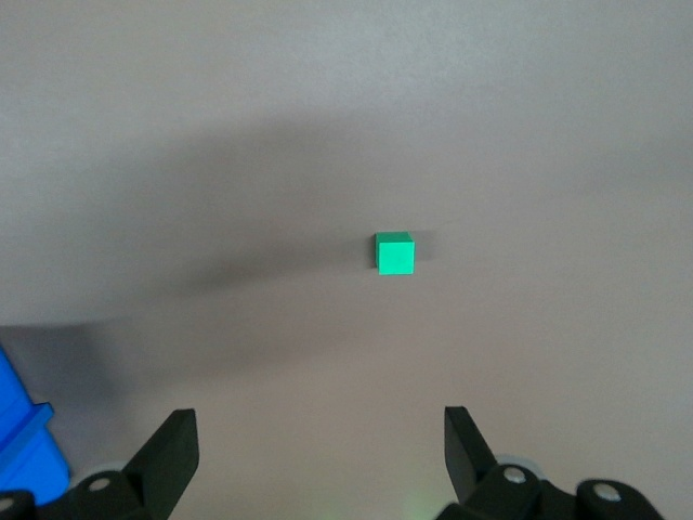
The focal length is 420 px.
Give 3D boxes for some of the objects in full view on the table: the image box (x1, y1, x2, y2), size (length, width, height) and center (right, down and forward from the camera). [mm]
- green cube: [376, 232, 415, 275], [37, 36, 36], [49, -8, 438] mm

